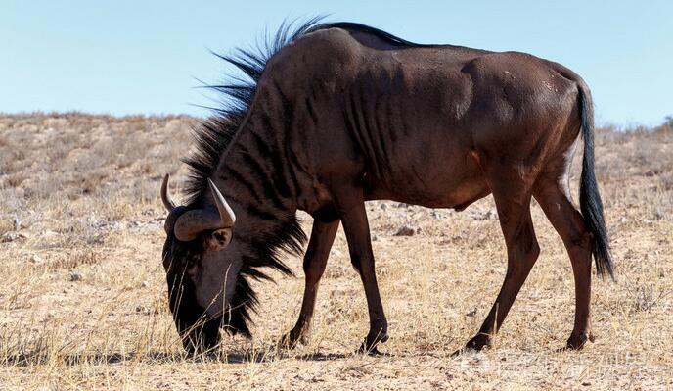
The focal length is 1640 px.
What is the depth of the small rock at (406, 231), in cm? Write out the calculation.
Opposite edges: (395, 232), (415, 232)
Real size ≈ 27.7 cm
Size in the image = 415 - 395 = 20 px
Depth = focal length · real size / size in the image = 1640 · 27.7 / 20 = 2271.4 cm
